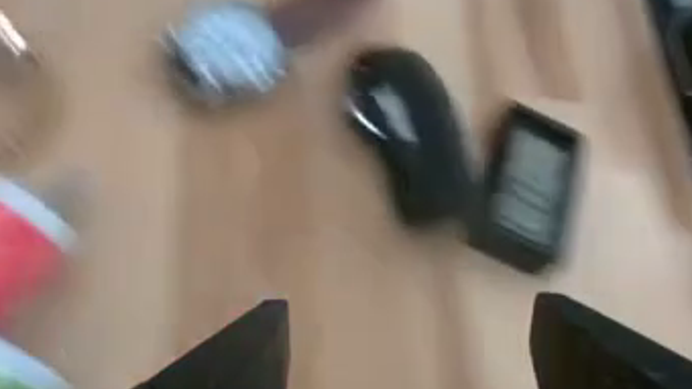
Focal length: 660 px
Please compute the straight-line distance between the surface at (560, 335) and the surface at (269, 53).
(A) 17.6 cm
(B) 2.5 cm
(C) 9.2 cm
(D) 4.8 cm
A
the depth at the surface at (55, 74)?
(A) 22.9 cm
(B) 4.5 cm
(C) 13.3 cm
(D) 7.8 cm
A
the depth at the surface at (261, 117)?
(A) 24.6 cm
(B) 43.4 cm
A
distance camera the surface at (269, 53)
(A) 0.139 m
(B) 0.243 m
B
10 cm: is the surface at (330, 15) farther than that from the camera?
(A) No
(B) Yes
B
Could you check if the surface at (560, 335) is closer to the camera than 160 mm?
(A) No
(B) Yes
B
